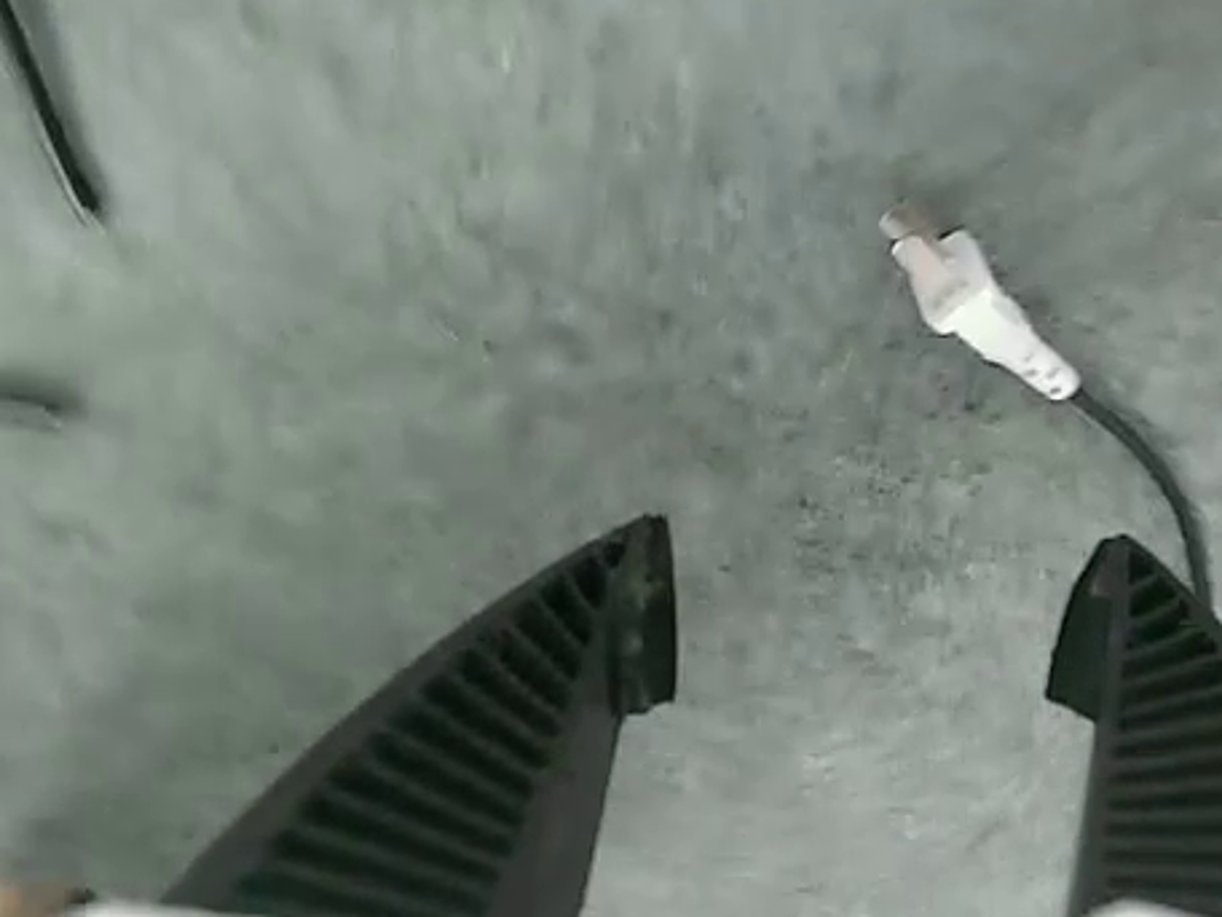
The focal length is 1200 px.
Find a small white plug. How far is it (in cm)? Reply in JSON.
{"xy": [960, 301], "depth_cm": 23.6}
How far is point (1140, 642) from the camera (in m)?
0.111
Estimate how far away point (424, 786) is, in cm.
9.1
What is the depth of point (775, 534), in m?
0.261
